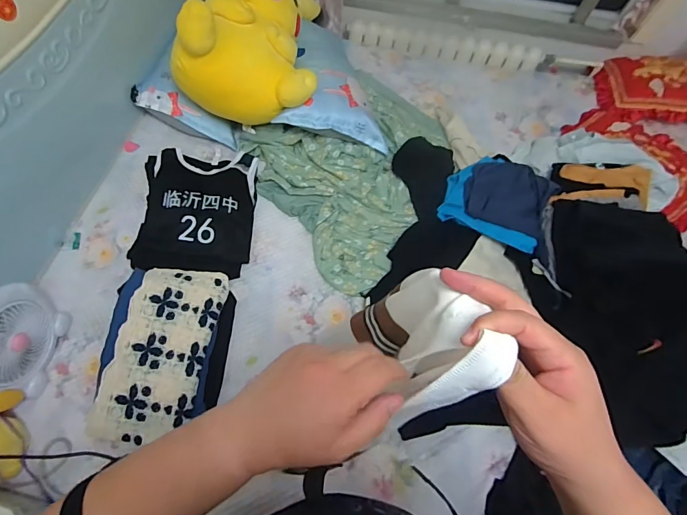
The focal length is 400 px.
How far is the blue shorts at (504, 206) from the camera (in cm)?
124.9
